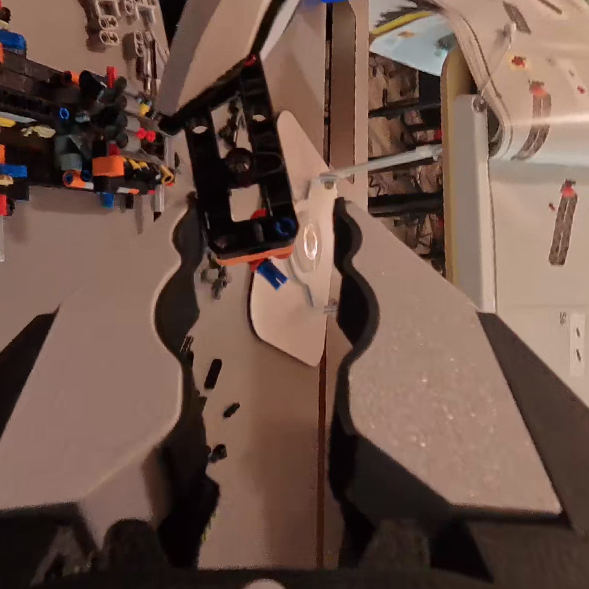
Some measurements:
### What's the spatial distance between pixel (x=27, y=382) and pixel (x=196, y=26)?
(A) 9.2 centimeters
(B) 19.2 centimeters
(A) 9.2 centimeters

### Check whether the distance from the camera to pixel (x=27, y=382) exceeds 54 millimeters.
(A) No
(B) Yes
(B) Yes

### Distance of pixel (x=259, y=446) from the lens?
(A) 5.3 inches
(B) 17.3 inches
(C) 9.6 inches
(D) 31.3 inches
(B) 17.3 inches

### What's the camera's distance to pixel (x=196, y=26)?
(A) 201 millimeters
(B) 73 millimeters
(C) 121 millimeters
(C) 121 millimeters

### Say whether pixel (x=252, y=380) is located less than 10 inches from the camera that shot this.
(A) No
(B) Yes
(A) No

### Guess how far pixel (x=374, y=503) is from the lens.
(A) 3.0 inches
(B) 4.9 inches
(A) 3.0 inches

